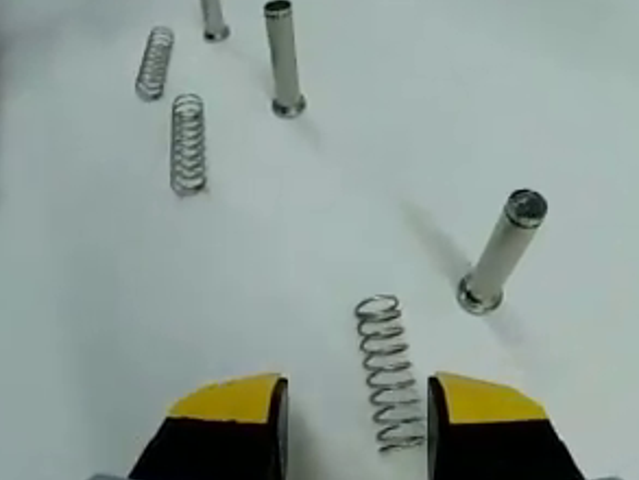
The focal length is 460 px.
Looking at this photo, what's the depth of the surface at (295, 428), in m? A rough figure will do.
Estimated at 0.14 m.
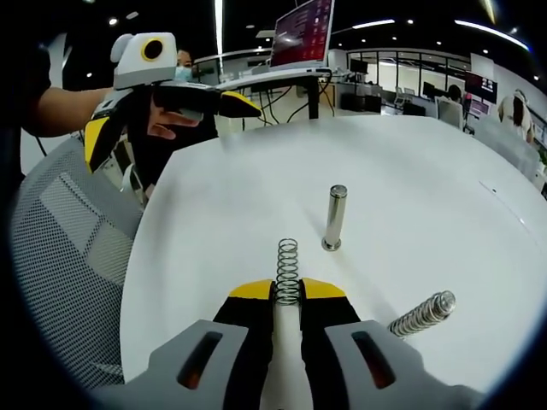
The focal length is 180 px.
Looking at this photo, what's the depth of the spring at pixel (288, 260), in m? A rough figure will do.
Estimated at 0.14 m.
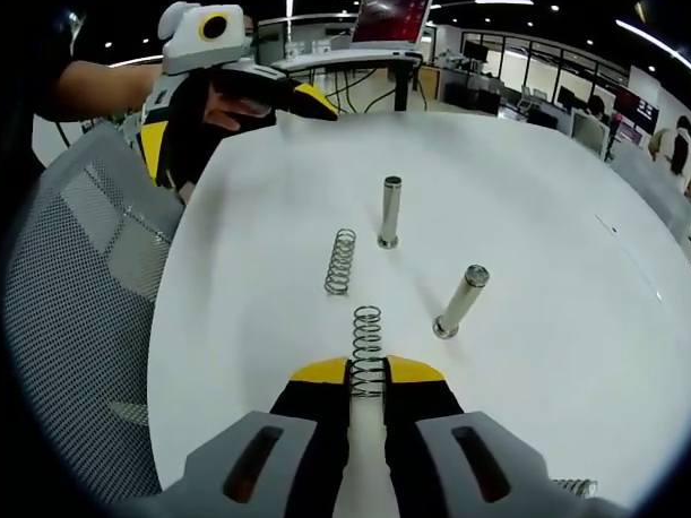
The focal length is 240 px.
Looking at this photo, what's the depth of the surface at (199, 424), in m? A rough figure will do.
Estimated at 0.10 m.
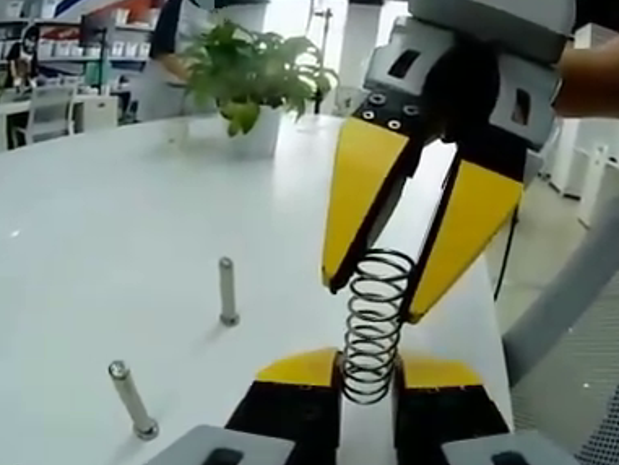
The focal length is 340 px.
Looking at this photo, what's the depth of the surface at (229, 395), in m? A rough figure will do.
Estimated at 0.21 m.
